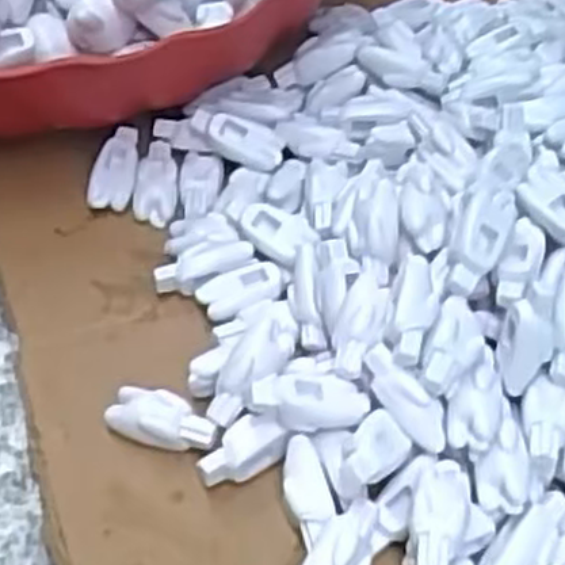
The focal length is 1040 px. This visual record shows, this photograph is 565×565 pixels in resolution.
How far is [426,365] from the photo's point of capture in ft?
0.822

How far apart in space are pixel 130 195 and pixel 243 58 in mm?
56

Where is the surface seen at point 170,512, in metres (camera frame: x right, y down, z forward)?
(-0.027, 0.055, 0.252)

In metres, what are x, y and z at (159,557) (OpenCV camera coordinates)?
(-0.029, 0.064, 0.244)

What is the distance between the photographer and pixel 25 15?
0.319m

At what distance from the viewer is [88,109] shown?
0.302 m

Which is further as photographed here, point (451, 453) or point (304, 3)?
point (304, 3)

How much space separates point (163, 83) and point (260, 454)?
116 millimetres

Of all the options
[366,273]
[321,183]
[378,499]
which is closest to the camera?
[378,499]

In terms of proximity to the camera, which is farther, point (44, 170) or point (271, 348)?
point (44, 170)

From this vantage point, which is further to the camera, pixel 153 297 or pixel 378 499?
pixel 153 297

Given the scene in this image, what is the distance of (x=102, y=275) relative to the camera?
0.976 ft

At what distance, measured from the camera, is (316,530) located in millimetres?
242

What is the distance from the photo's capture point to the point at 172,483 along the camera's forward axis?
10.08 inches

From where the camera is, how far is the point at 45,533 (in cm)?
24.8

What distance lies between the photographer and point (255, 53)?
1.068ft

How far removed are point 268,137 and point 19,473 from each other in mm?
122

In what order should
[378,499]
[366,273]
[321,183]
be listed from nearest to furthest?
1. [378,499]
2. [366,273]
3. [321,183]

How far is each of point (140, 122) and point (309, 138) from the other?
2.09 inches

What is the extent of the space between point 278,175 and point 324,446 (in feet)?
0.301

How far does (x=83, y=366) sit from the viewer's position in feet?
0.910

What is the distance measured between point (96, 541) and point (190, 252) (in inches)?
3.34

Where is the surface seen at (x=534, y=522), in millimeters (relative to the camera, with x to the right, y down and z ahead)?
(58, 55, 241)
